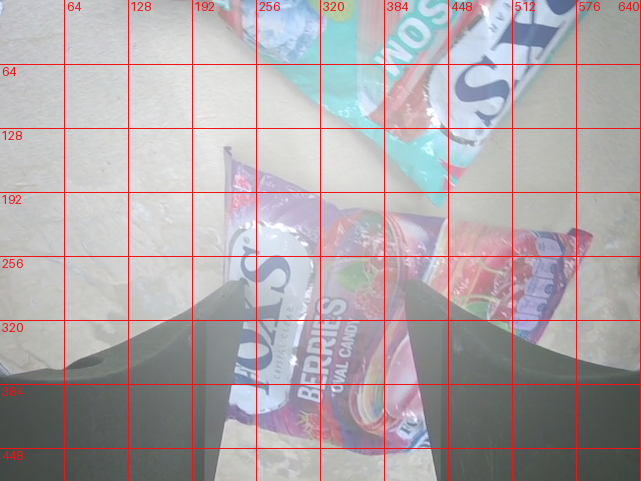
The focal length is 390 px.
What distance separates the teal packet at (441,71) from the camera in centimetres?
12.3 cm.

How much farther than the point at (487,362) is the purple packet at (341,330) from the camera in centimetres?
8.3 cm.

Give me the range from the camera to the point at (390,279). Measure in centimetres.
14.9 cm.

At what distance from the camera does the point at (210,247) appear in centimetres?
17.6 cm.

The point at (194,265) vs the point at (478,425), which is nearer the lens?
The point at (478,425).

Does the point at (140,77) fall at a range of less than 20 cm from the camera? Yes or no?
Yes.

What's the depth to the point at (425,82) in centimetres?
12.7 cm.

